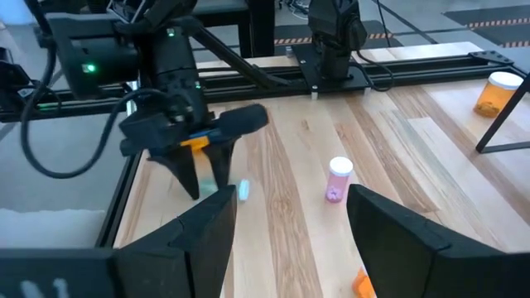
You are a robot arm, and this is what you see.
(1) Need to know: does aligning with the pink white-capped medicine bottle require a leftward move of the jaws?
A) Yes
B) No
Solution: B
